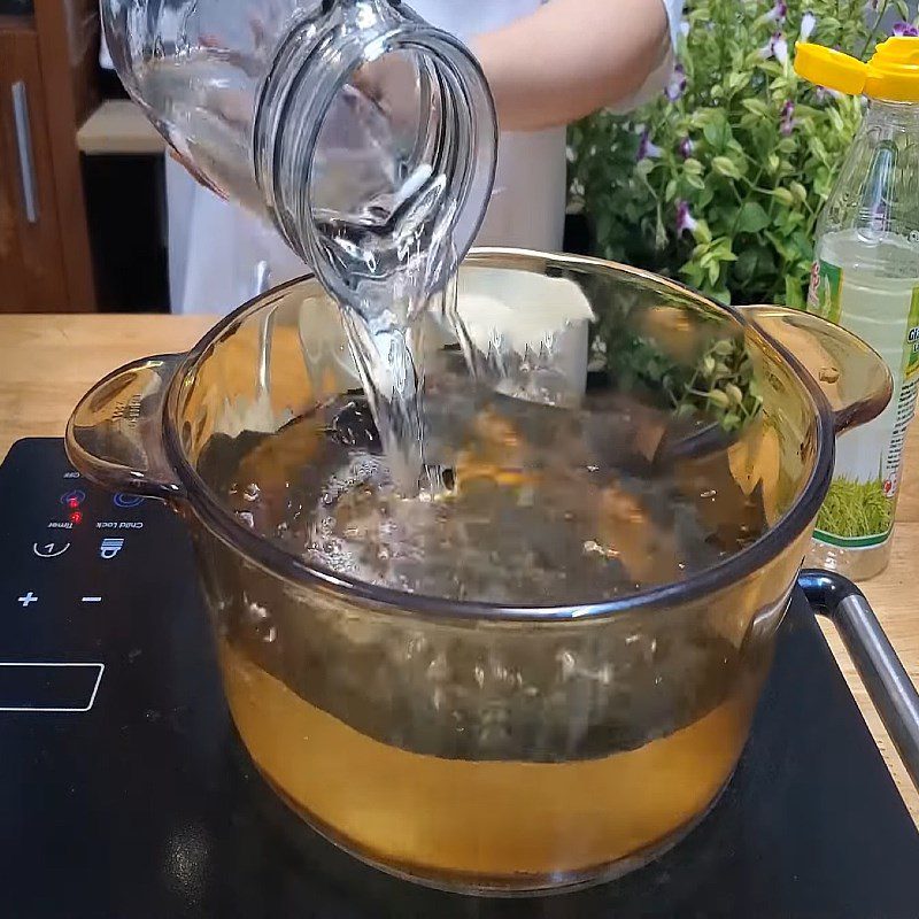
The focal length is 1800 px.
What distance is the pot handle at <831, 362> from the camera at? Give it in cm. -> 74.4 centimeters
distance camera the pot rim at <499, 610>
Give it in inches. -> 22.8 inches
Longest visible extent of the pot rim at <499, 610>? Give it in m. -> 0.214 meters
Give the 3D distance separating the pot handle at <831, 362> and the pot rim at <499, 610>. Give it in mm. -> 234 millimeters
